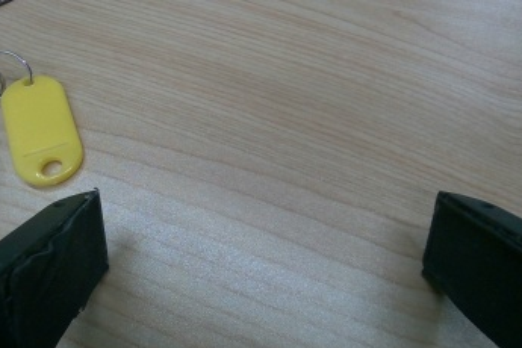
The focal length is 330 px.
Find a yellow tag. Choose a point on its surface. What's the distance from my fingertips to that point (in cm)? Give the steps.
Where the fingertips would meet: at (261, 206), depth ~ 11.2 cm
Yellow tag: at (46, 147), depth ~ 11.1 cm
Forward = object depth - fingertip depth = 11.1 - 11.2 = -0.1 cm
Right of the fingertips ~ -7.3 cm
Down from the fingertips ~ -2.0 cm
Distance = sqrt(forward**2 + right**2 + down**2) = sqrt((-0.1)**2 + (-7.3)**2 + (-2.0)**2) = 7.6 cm
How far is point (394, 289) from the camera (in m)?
0.094
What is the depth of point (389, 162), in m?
0.112
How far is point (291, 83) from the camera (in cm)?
12.7
